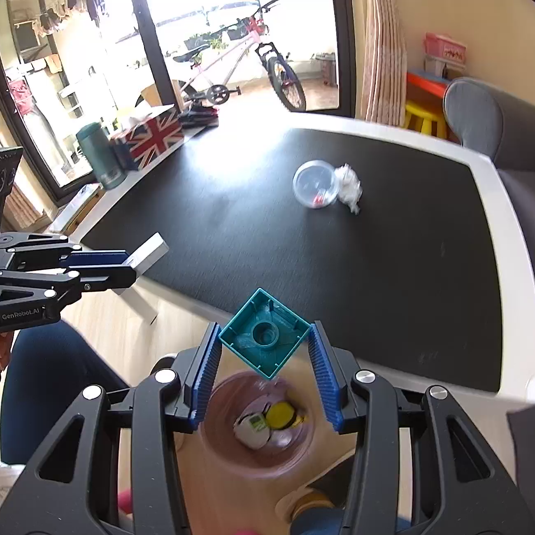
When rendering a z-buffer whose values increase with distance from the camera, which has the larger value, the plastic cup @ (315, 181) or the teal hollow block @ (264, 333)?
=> the plastic cup
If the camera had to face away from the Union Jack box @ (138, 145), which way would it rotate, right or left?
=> right
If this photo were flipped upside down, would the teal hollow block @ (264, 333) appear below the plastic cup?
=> no
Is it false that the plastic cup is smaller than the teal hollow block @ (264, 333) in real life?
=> yes
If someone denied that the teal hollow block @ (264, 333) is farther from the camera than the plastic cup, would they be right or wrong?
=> right
